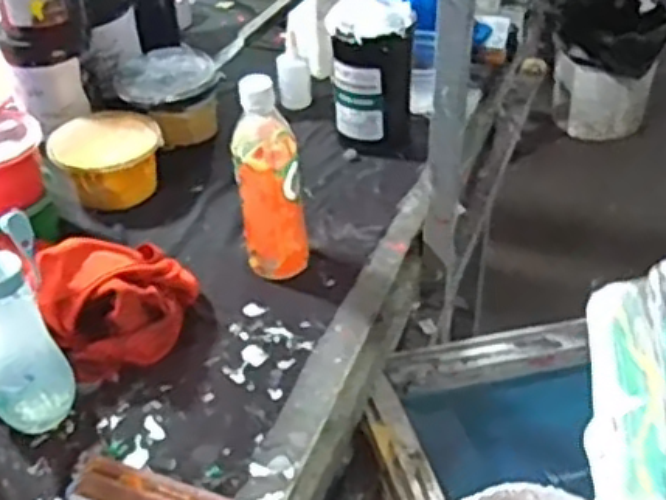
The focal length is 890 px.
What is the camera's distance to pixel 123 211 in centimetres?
102.6

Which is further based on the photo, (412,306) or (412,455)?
(412,306)

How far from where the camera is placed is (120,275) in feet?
2.645

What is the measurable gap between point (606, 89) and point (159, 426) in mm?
2289

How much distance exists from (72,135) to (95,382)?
0.347m

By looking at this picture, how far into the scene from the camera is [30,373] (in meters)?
0.744

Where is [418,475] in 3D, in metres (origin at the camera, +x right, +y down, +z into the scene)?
(0.081, 0.215, 0.844)

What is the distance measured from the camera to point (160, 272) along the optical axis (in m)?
0.838

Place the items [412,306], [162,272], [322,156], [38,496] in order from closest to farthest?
[38,496]
[162,272]
[412,306]
[322,156]

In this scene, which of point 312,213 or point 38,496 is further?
point 312,213

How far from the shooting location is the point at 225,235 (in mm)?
1013

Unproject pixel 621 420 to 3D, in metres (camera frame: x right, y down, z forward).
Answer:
(0.109, 0.064, 0.333)

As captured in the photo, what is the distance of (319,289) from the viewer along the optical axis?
93.1cm

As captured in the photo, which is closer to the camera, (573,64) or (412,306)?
(412,306)

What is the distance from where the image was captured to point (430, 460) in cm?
88.5

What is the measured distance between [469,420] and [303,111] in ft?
1.643

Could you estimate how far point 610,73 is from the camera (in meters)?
2.693

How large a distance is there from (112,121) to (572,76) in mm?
2011

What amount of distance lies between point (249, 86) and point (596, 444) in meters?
0.573

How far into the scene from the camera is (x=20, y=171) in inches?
36.86

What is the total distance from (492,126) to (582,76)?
150.1 cm

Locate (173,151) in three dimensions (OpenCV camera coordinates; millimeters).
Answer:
(-198, -122, 1103)

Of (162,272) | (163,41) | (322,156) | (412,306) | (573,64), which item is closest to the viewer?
(162,272)
